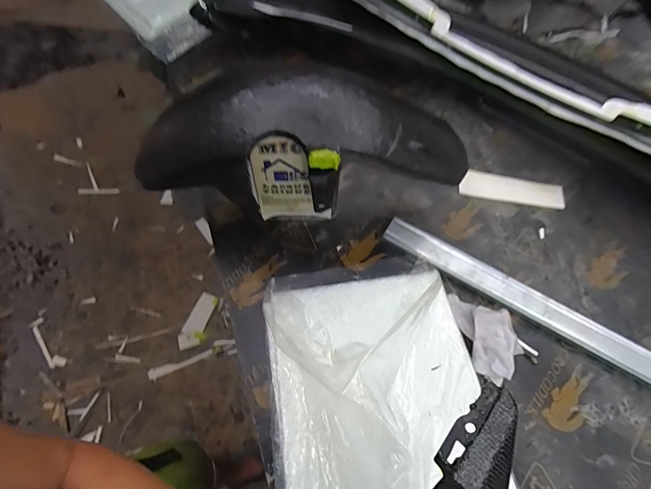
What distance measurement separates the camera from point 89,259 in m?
1.497

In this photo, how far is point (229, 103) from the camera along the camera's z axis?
486mm

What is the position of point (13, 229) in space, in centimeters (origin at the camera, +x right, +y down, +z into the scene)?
(-133.1, -6.2, 154.0)

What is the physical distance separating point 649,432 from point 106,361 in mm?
1523

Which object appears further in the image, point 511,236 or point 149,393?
point 149,393

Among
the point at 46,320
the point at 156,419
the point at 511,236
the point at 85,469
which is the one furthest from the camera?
the point at 46,320

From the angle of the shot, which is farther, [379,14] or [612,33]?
[612,33]

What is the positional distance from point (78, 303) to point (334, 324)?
129.6cm

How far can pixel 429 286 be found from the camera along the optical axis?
60.0cm

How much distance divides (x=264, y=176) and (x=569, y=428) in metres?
0.590

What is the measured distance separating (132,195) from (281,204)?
1.247 metres

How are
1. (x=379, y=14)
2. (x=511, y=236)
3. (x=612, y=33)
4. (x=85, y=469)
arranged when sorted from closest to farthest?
(x=85, y=469)
(x=511, y=236)
(x=379, y=14)
(x=612, y=33)

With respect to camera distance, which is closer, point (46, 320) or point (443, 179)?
point (443, 179)

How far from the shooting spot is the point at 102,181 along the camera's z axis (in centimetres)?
163.6

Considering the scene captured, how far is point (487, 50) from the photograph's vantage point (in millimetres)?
789

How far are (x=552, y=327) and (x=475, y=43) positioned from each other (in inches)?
24.16

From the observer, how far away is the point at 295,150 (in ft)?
1.671

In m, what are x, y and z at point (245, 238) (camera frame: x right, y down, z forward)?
(-0.145, -0.012, 0.661)

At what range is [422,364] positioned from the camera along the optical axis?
55.8 centimetres

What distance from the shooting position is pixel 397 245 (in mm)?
651

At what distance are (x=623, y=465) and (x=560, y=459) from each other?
8.8 centimetres

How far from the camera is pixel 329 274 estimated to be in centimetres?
63.1

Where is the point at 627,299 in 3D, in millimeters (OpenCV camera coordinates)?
(524, 96, 635)
